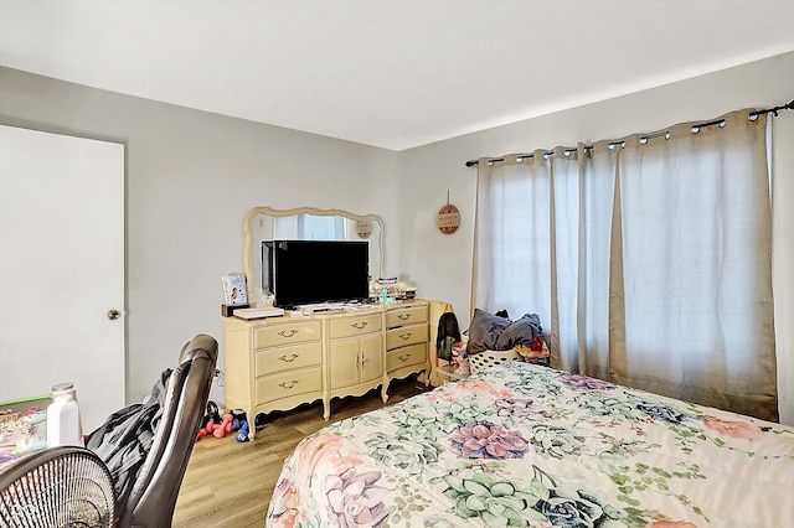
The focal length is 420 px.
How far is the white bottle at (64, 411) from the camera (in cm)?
113.1
